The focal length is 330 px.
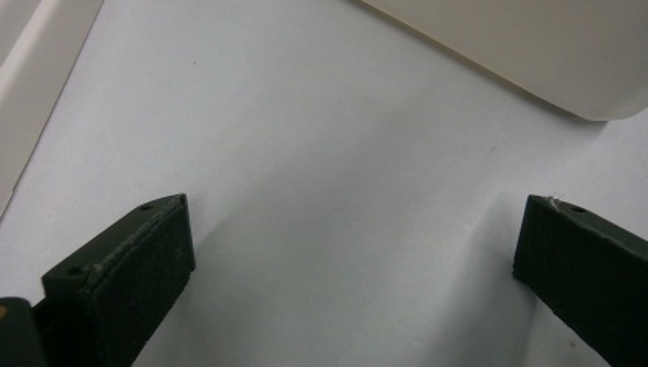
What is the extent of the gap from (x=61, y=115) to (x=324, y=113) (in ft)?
0.314

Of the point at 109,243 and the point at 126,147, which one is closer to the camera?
the point at 109,243

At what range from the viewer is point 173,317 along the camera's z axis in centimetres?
9.0

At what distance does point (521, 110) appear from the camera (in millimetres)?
121

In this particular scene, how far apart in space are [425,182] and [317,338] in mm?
58

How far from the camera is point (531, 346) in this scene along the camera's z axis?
0.088m

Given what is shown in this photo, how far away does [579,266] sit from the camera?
0.067 m

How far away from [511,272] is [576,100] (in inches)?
2.46

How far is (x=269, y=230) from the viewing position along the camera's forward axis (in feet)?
0.332

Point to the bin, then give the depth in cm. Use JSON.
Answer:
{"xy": [535, 52], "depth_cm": 10.5}

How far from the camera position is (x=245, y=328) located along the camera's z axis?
89mm

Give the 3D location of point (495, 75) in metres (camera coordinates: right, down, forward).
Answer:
(0.068, -0.042, 0.128)

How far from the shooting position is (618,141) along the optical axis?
0.116 m

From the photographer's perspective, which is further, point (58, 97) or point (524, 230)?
point (58, 97)

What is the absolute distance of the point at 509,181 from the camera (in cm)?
10.9

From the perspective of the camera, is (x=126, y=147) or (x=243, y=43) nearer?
(x=126, y=147)

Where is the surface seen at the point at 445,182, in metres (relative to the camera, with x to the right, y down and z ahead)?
(0.040, 0.000, 0.109)

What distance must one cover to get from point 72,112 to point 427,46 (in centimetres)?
13.8
